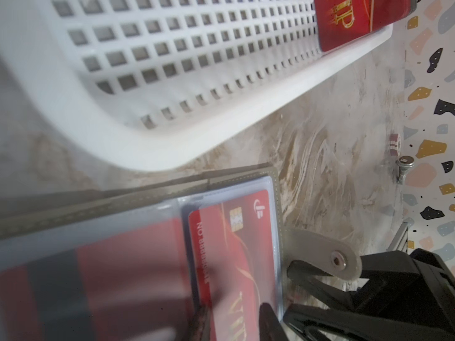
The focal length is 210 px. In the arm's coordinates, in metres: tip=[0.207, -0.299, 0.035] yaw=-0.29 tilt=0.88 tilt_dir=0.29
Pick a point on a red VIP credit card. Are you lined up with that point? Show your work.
Red VIP credit card: at (237, 260)
Where the gripper would land if lowered vertically: (213, 303)
Gap right in the picture ≈ 0.016 m
Gap up in the picture ≈ 0.016 m
Picture right, in the arm's axes = (cos(yaw), sin(yaw)) = (cos(-0.29), sin(-0.29)) = (0.958, -0.286)
Picture up, in the arm's axes = (-sin(yaw), cos(yaw)) = (0.286, 0.958)
Move = gap right × picture right + gap up × picture up = 0.016 × (0.958, -0.286) + 0.016 × (0.286, 0.958) = (0.020, 0.011) m
Target = tip + move = (0.207, -0.299) + (0.020, 0.011) = (0.227, -0.288) m
Distance to move = √(0.020² + 0.011²) = 0.023 m
Lined up (within 0.02 m)? 0.023 ≥ 0.02, so no
